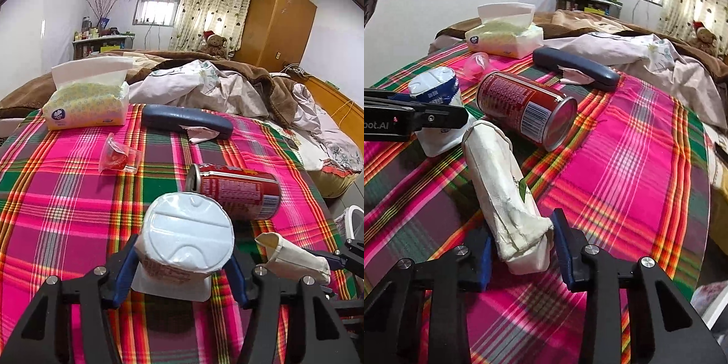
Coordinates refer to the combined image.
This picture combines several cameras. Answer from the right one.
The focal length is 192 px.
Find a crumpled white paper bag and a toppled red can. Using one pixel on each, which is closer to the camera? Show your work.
Crumpled white paper bag: pixel (506, 191), depth ≈ 9.2 cm
Toppled red can: pixel (527, 107), depth ≈ 13.8 cm
Depths: 9.2 < 13.8
Closer: crumpled white paper bag
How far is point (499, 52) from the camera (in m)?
0.310
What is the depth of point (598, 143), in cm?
17.4
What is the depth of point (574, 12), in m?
0.963
